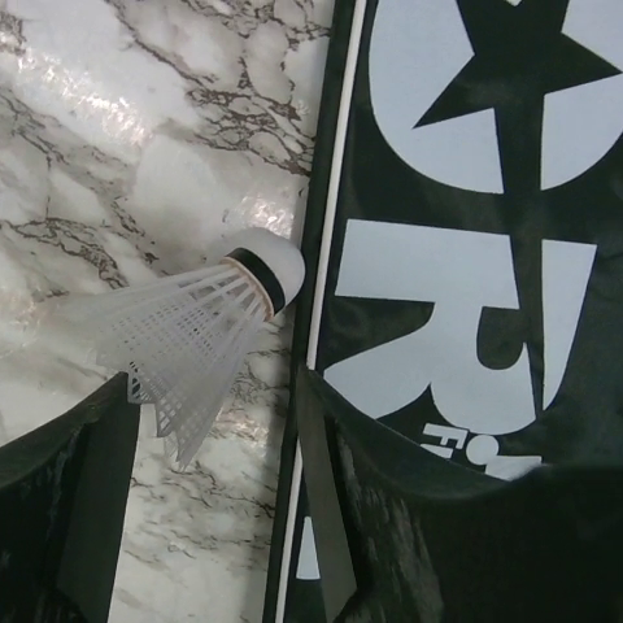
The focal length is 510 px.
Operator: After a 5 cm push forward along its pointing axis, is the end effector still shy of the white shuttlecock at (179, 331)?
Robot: No
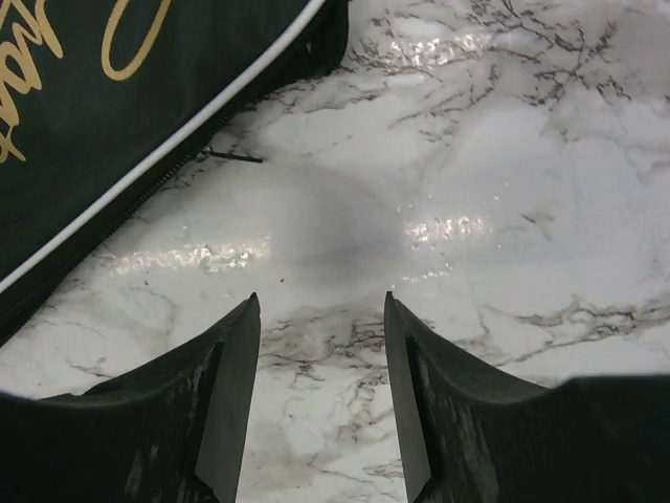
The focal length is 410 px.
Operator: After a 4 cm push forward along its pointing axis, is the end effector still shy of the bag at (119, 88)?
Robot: Yes
